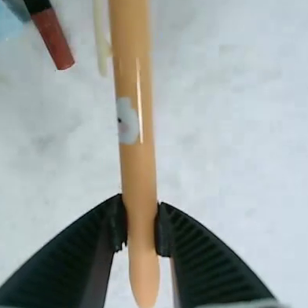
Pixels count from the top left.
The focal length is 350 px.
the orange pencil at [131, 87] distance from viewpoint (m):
0.11
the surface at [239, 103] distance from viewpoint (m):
0.19
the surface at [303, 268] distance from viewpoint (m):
0.23
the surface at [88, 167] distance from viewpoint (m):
0.20
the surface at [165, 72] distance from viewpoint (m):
0.18
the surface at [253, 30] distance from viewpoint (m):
0.17
